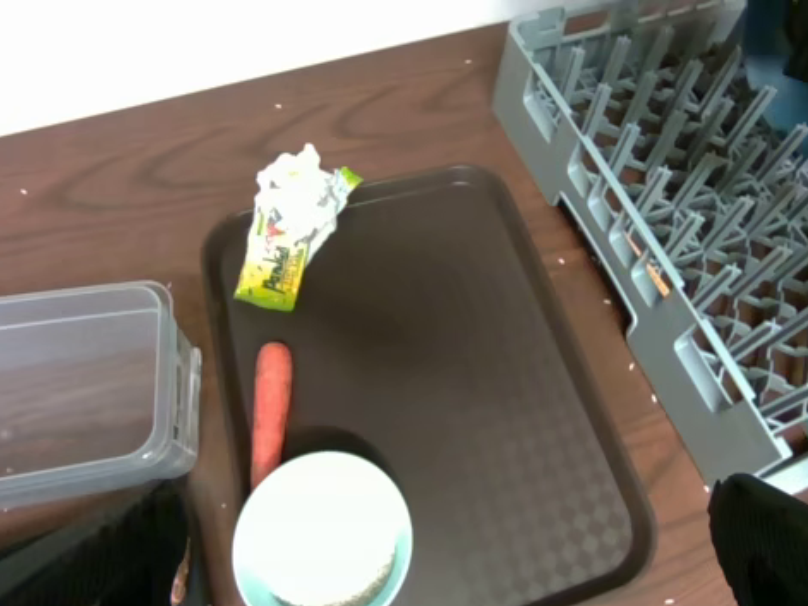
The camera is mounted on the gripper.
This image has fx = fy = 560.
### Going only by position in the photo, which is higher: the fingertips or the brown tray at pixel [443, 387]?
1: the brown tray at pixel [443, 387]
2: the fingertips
1

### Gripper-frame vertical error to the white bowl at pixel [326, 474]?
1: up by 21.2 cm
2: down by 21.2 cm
2

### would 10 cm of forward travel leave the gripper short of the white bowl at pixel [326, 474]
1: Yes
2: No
1

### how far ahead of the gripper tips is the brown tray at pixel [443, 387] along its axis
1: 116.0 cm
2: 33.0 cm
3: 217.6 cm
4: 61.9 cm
2

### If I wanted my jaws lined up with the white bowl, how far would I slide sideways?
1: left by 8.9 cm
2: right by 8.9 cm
1

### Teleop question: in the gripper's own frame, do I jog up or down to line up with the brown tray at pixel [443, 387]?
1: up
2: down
2

